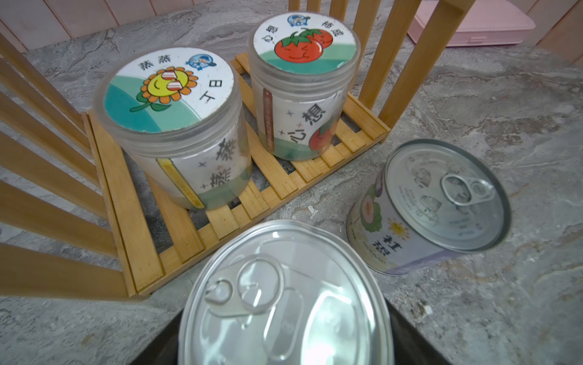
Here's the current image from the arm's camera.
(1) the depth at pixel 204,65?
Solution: 13.1 cm from the camera.
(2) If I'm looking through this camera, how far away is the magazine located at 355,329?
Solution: I don't see the magazine anywhere in the frame.
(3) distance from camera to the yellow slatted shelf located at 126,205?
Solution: It's roughly 17.7 cm from the lens.
